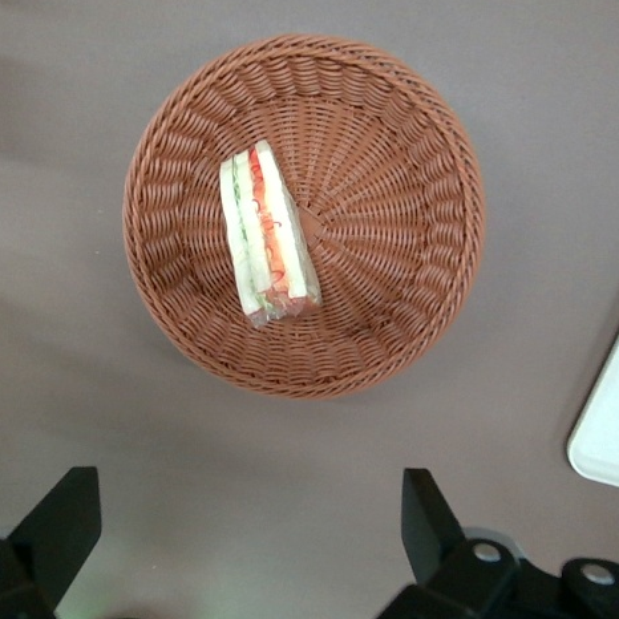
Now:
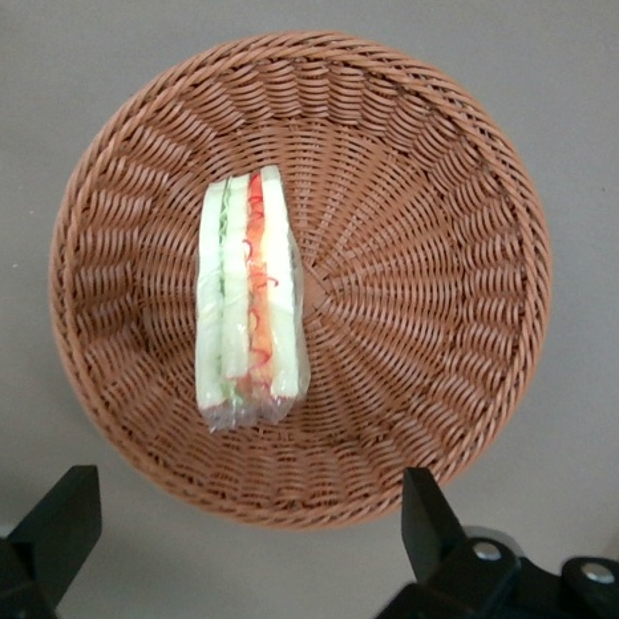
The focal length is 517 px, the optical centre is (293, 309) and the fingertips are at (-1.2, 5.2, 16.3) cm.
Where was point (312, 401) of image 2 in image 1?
[329, 306]
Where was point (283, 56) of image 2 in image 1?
[252, 61]
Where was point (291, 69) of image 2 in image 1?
[260, 68]
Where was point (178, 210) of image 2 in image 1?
[203, 187]
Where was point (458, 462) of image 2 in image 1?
[439, 328]
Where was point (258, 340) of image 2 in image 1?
[274, 264]
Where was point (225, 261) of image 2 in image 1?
[243, 216]
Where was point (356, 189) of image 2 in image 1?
[328, 142]
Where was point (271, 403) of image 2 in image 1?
[290, 302]
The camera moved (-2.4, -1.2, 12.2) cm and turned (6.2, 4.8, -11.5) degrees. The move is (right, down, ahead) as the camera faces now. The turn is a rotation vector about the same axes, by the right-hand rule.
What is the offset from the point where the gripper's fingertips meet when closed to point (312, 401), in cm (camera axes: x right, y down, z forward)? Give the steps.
In image 1: (329, 306)
Lens distortion: small
With the camera's turn undone = (329, 306) rotated by (-6.2, -4.8, 11.5) degrees = (280, 365)
Parallax in y = 365 - 401 = -36 px
Pixels from centre = 365 - 309 = 56 px
Depth = (focal length * move down - pixels from centre * move ahead) / parallax = (517 * (-1.2) - 56 * 12.2) / (-36) = (-620.4 - 683.2) / (-36) = -1303.6 / (-36) = 36.2 cm
Right of the camera = (x - centre x) * depth / focal length = (312 - 293) * 36.2 / 517 = 1.3 cm
Down from the camera = (y - centre y) * depth / focal length = (401 - 309) * 36.2 / 517 = 6.4 cm
From the fingertips = (right, down, depth) - fingertips = (1.3, 6.4, 36.2) - (-1.2, 5.2, 16.3) = (2.5, 1.2, 19.9) cm
Would the fingertips close on that exact spot? no
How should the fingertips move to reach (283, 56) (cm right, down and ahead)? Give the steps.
In image 1: (252, 61)
Lens distortion: small
With the camera's turn undone = (252, 61) rotated by (-6.2, -4.8, 11.5) degrees = (254, 118)
Parallax in y = 118 - 56 = 62 px
Pixels from centre = 118 - 309 = -191 px
Depth = (focal length * move down - pixels from centre * move ahead) / parallax = (517 * (-1.2) - (-191) * 12.2) / 62 = (-620.4 - (-2330.2)) / 62 = 1709.8 / 62 = 27.6 cm
Right of the camera = (x - centre x) * depth / focal length = (283 - 293) * 27.6 / 517 = -0.5 cm
Down from the camera = (y - centre y) * depth / focal length = (56 - 309) * 27.6 / 517 = -13.5 cm
From the fingertips = (right, down, depth) - fingertips = (-0.5, -13.5, 27.6) - (-1.2, 5.2, 16.3) = (0.7, -18.7, 11.3) cm
Would the fingertips close on that exact spot? no
